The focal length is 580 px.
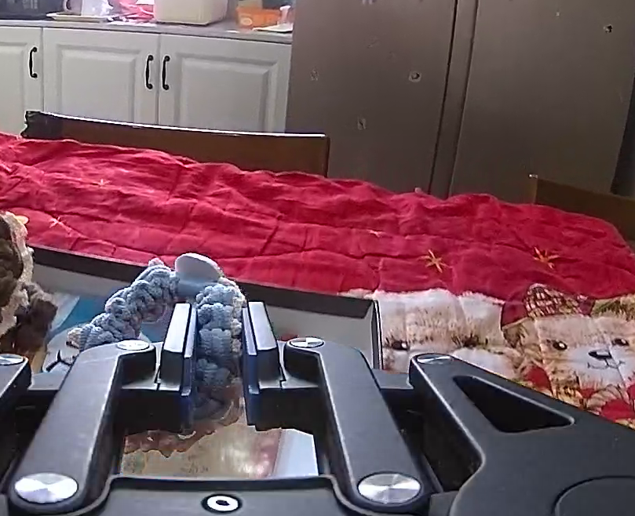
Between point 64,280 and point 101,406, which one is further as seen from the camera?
point 64,280

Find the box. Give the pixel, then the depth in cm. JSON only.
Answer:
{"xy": [303, 303], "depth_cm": 38.5}

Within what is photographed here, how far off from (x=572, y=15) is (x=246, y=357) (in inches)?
57.00

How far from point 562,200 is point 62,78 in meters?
1.687

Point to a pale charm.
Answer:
(197, 267)

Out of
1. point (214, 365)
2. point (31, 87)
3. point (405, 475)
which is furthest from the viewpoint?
point (31, 87)

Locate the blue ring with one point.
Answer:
(213, 310)

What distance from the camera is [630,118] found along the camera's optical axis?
1.420 m

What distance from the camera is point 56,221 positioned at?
0.504 m

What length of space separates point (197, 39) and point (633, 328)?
1603 mm

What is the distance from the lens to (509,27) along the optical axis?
4.217 feet

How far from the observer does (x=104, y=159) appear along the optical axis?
24.71 inches

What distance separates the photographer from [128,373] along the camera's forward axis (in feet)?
0.302

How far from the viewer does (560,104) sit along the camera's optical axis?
4.442ft

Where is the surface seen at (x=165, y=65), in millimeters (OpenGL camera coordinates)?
(-479, 613, -1749)

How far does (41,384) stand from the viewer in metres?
0.083

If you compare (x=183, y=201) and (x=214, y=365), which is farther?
(x=183, y=201)

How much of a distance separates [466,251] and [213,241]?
9.12 inches

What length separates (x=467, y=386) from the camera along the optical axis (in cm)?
8.9

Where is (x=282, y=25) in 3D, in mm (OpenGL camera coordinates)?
(-101, 746, -1779)
